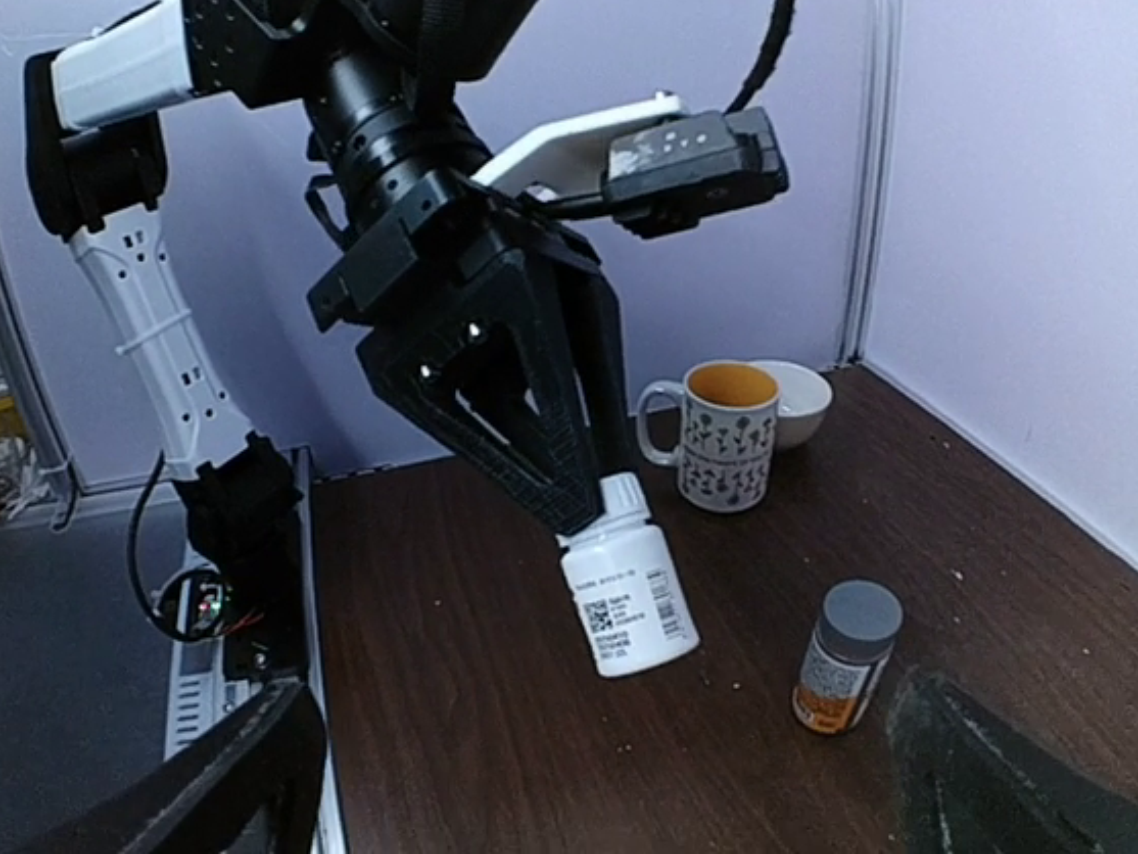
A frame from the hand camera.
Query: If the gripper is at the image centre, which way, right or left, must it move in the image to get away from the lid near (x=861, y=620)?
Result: left
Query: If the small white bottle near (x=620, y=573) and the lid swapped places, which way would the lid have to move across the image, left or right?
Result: left
